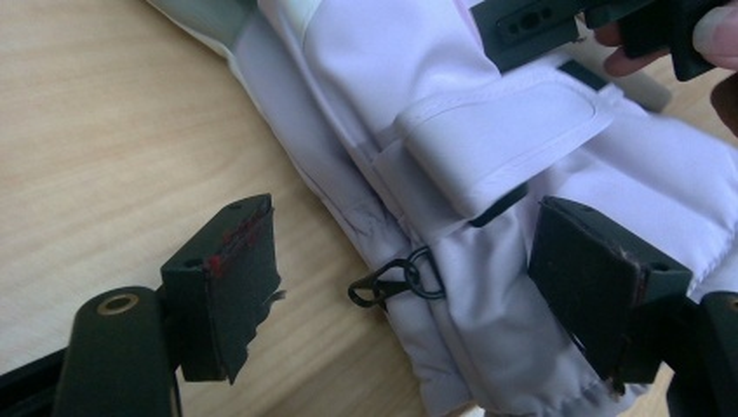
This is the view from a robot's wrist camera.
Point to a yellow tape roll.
There isn't a yellow tape roll in this view.
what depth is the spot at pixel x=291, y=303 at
4.5 inches.
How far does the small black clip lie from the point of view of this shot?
3.8 inches.
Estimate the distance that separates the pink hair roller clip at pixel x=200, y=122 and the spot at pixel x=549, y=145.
I don't see any pink hair roller clip in this image.
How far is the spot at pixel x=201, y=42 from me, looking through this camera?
6.1 inches.
